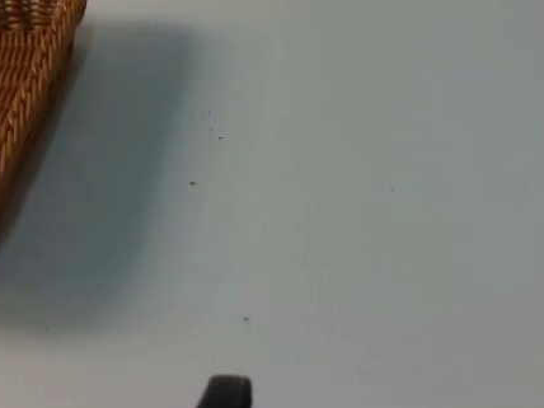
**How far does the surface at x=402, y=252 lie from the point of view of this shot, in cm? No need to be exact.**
47 cm

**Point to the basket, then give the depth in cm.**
x=29, y=102, 49 cm

